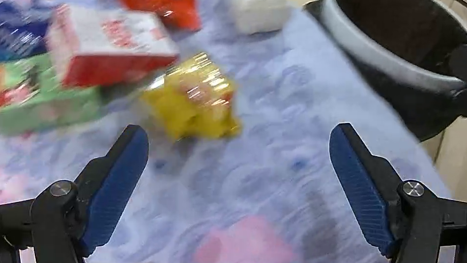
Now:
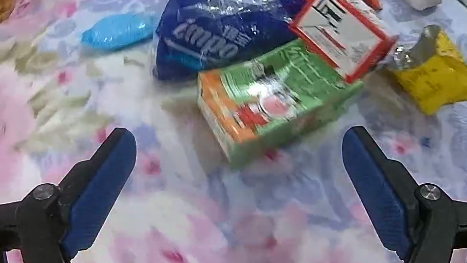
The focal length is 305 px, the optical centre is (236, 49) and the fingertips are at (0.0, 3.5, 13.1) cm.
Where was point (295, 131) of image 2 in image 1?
[50, 121]
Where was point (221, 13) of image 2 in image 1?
[22, 21]
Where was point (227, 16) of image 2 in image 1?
[28, 24]
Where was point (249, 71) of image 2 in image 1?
[22, 67]
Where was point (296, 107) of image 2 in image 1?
[29, 99]
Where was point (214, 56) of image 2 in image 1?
[15, 53]
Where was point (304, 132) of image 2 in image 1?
[59, 124]
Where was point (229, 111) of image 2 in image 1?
out of view
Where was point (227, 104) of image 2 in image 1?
out of view
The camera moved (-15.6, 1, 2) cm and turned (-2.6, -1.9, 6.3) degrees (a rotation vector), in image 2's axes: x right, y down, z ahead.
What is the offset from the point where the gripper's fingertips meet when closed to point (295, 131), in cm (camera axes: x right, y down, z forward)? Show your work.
In image 1: (50, 121)
Lens distortion: too large to triangulate
Estimated depth ≈ 16.1 cm
Right of the camera ≈ 3.3 cm
Down from the camera ≈ 4.5 cm
Offset = (right, down, depth) - fingertips = (3.3, 4.5, 16.1) - (0.0, 3.5, 13.1) = (3.3, 1.0, 3.0) cm
Between the fingers? no
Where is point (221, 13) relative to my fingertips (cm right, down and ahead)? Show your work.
In image 1: (22, 21)
Lens distortion: too large to triangulate
Estimated depth ≈ 17.8 cm
Right of the camera = (x - centre x) · depth / focal length = (221 - 236) · 17.8 / 305 = -0.9 cm
Down from the camera = (y - centre y) · depth / focal length = (13 - 49) · 17.8 / 305 = -2.1 cm
Offset = (right, down, depth) - fingertips = (-0.9, -2.1, 17.8) - (0.0, 3.5, 13.1) = (-0.9, -5.6, 4.7) cm
Between the fingers? no
